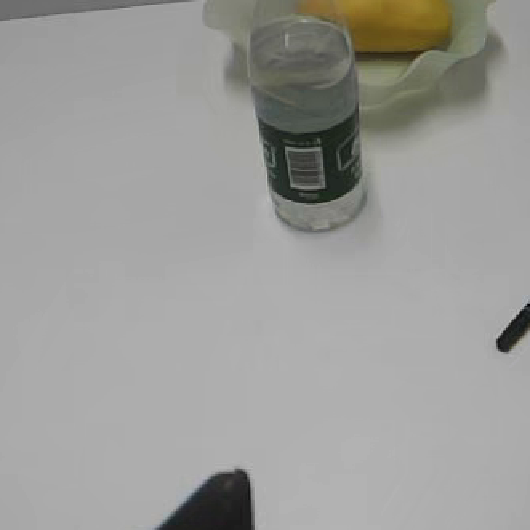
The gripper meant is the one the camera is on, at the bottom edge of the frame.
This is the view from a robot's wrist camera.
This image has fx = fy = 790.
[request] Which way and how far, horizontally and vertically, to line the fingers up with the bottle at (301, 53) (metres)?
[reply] Left 0.046 m, up 0.052 m
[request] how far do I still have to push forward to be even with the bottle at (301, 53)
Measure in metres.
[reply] 0.326 m
